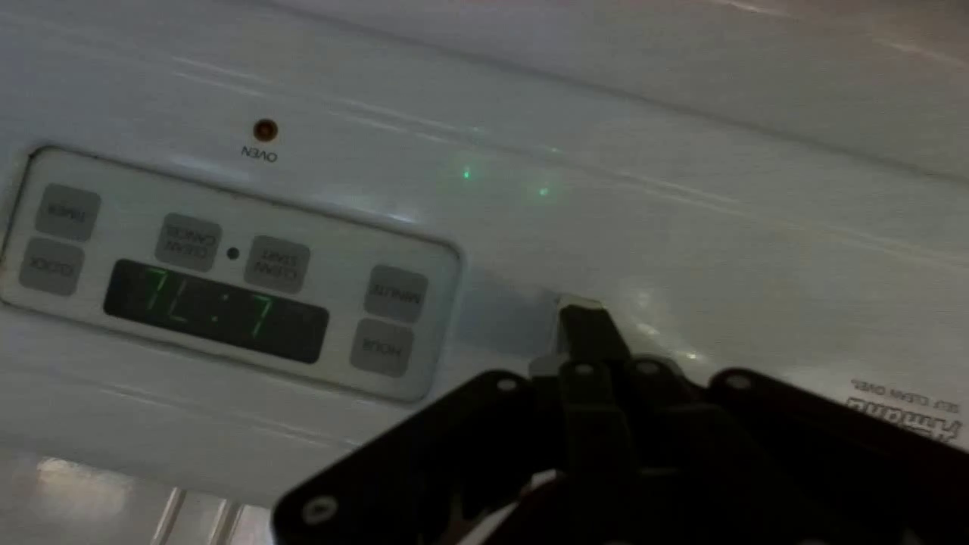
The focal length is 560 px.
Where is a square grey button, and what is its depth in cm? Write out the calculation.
Pixel: (382, 347)
Opposite edges: (354, 341), (410, 355)
Apparent span = √((410 − 354)² + (355 − 341)²) = 58 px
Physical span ≈ 1.9 cm
Depth = focal length × physical span ÷ apparent span = 560 × 1.9 ÷ 58 = 18.3 cm
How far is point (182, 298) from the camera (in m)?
0.180
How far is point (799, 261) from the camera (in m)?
0.184
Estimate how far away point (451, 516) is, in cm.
10.5
